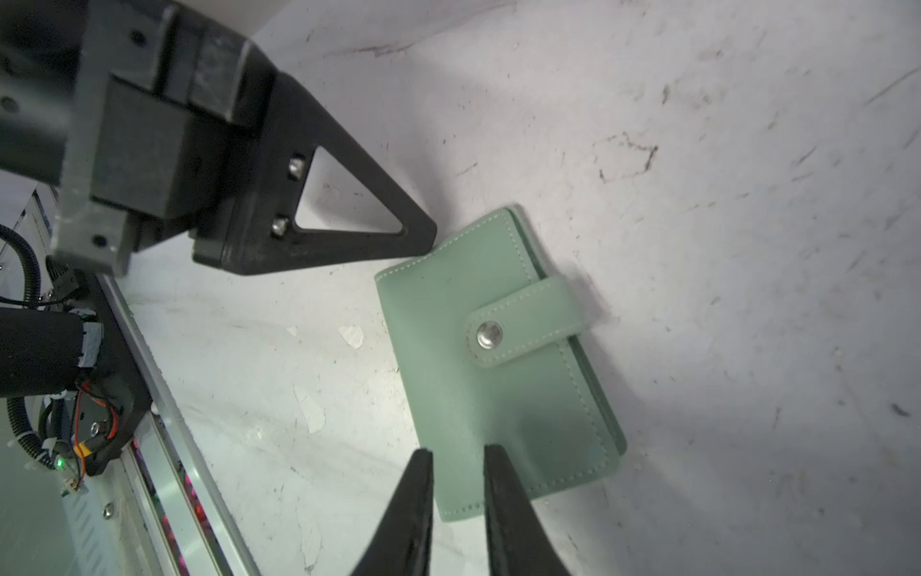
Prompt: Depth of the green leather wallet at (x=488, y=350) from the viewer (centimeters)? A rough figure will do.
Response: 13 cm

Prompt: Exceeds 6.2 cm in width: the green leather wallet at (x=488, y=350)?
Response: yes

